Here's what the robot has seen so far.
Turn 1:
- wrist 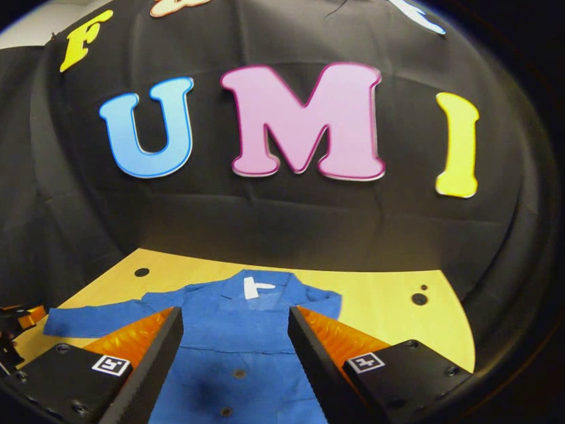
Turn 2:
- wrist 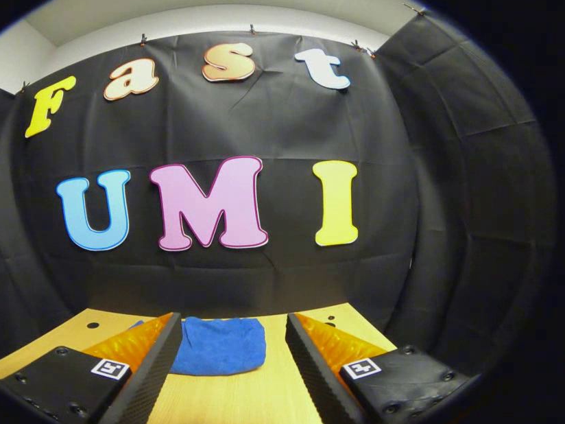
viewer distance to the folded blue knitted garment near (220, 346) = 51.6 centimeters
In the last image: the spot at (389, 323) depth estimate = 81.4 centimeters
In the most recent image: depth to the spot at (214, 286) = 68.4 centimeters
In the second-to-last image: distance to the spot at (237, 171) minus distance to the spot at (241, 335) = 13.5 centimeters
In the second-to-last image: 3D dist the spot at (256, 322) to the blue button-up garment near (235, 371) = 15.0 centimeters
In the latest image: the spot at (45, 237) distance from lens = 44.7 centimeters
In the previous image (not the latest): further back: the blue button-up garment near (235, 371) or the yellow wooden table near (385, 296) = the yellow wooden table
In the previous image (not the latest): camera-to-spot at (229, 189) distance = 55.9 centimeters
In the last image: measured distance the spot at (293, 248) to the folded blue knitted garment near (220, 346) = 42.3 centimeters
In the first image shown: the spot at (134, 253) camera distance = 68.9 centimeters
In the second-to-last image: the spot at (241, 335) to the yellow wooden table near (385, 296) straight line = 40.2 centimeters
